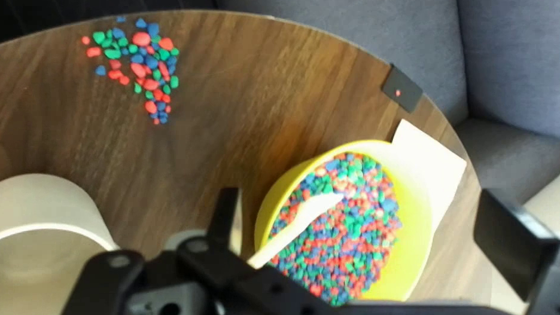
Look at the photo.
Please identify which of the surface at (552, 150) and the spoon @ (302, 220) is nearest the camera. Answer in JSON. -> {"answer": "spoon @ (302, 220)"}
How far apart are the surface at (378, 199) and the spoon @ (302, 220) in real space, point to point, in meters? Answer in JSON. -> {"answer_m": 0.084}
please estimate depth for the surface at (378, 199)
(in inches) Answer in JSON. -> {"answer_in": 15.0}
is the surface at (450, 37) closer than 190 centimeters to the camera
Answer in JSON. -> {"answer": true}
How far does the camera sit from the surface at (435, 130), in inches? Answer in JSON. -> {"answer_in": 18.3}
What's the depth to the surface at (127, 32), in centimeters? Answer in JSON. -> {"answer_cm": 29.0}
